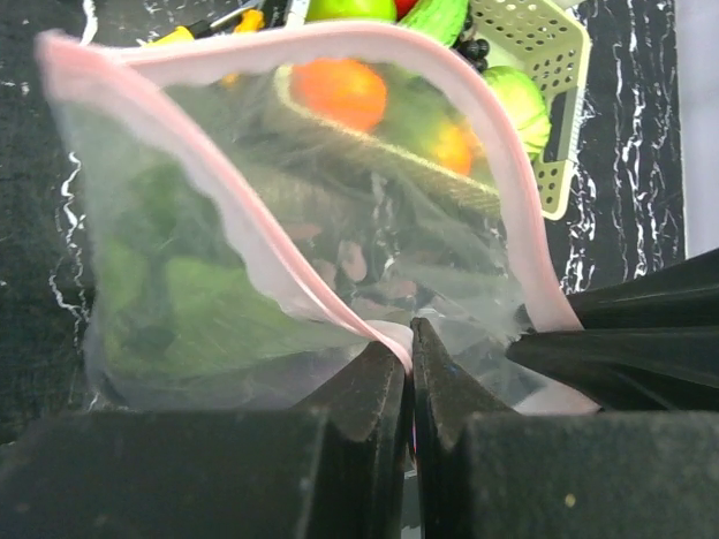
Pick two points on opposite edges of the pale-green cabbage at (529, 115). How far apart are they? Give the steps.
Actual size: about 8.2 cm
Opposite edges: (502, 67), (545, 143)
Size in the image = sqrt((545 - 502)^2 + (143 - 67)^2) = 87 px
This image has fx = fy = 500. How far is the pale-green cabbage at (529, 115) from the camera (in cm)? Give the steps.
Depth = focal length * actual size / size in the image = 500 * 8.2 / 87 = 47.1 cm
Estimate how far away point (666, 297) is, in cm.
14.8
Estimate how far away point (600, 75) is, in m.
0.653
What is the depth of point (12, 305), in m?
0.321
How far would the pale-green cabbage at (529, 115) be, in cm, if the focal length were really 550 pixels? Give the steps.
Depth = focal length * actual size / size in the image = 550 * 8.2 / 87 = 51.8 cm
